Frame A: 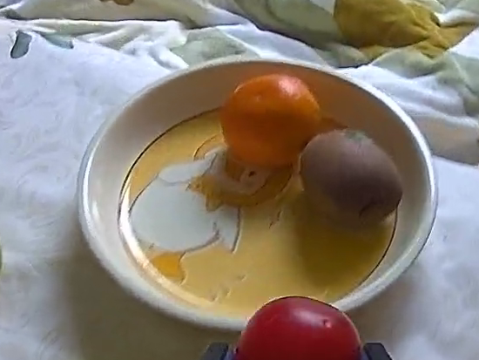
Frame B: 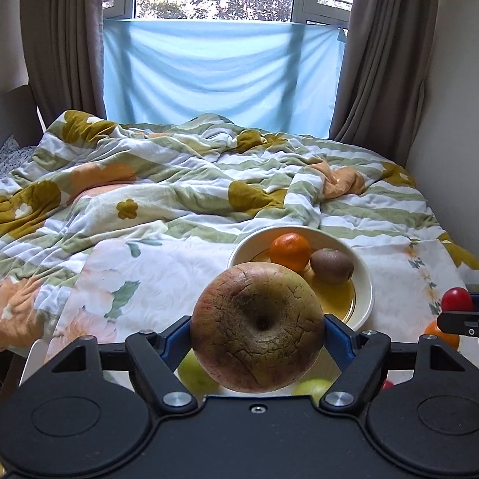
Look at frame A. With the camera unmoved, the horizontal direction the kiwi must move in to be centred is left.
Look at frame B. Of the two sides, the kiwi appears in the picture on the right.
